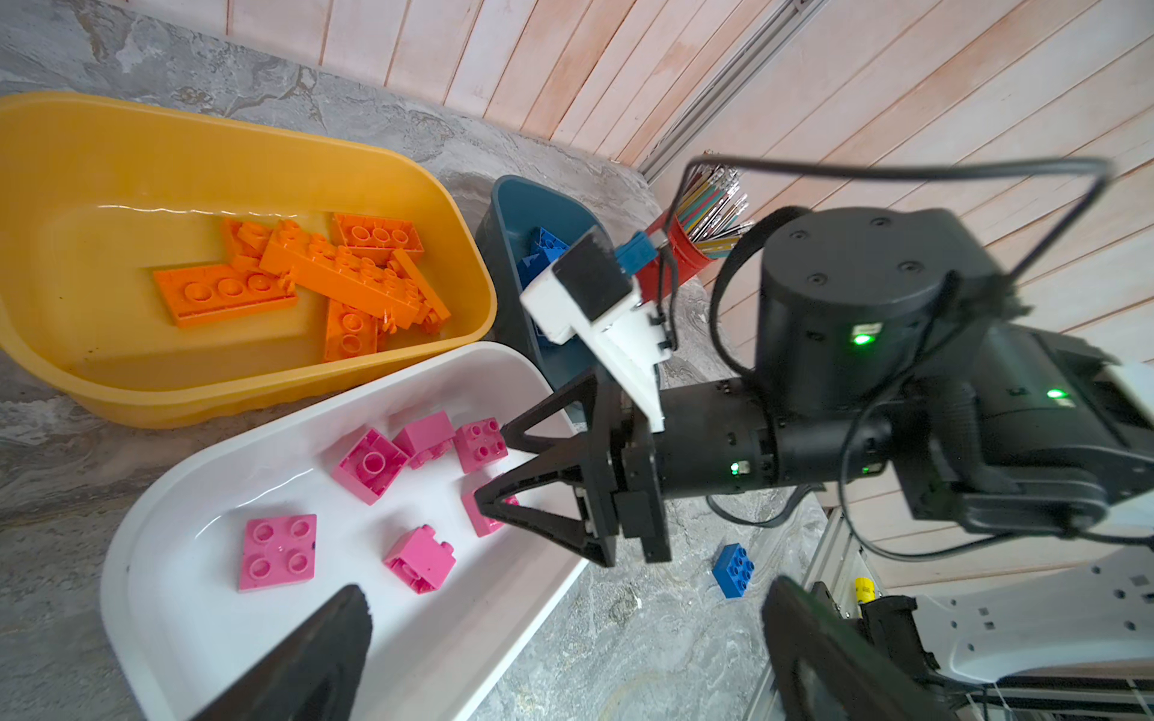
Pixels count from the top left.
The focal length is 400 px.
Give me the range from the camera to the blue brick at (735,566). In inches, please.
17.5 in

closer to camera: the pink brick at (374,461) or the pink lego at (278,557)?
the pink lego

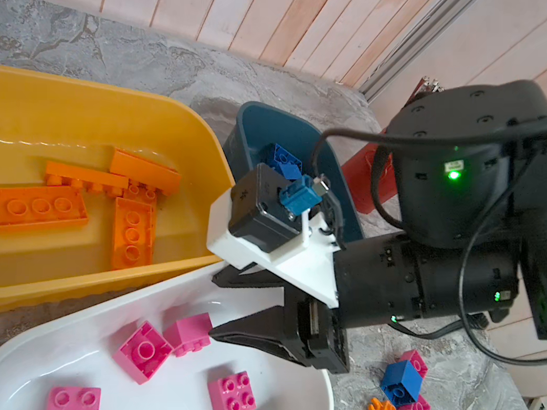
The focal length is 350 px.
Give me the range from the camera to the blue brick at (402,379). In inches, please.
16.9 in

